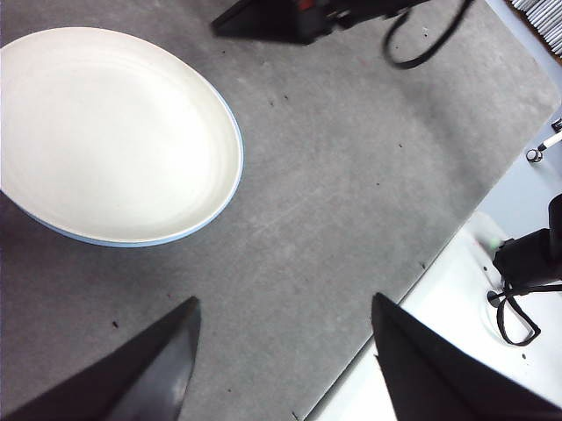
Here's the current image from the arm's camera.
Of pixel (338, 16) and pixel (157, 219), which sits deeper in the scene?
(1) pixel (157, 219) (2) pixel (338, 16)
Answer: (2)
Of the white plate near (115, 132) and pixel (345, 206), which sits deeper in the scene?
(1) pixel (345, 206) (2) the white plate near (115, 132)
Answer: (1)
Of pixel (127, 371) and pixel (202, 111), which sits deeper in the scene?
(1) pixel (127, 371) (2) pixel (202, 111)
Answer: (2)
